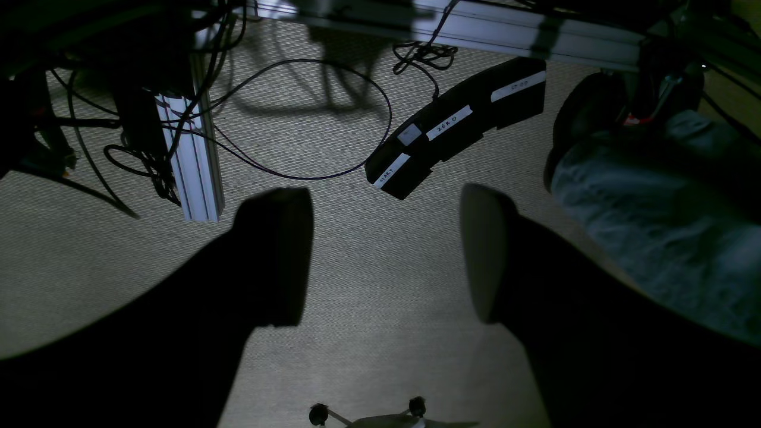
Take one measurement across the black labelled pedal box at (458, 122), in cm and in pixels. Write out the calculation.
Actual size ≈ 43.2 cm
Edge pixels: (368, 180), (545, 68)
Apparent size = √((545 − 368)² + (180 − 68)²) = 209 px
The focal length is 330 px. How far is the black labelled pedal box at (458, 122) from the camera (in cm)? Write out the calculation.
Distance from the camera = focal length × actual size ÷ apparent size = 330 × 43.2 ÷ 209 = 68.2 cm
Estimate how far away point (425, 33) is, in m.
0.572
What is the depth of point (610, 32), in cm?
61.6
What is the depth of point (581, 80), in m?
0.734
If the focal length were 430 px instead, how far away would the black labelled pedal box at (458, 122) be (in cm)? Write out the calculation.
Distance from the camera = focal length × actual size ÷ apparent size = 430 × 43.2 ÷ 209 = 88.9 cm
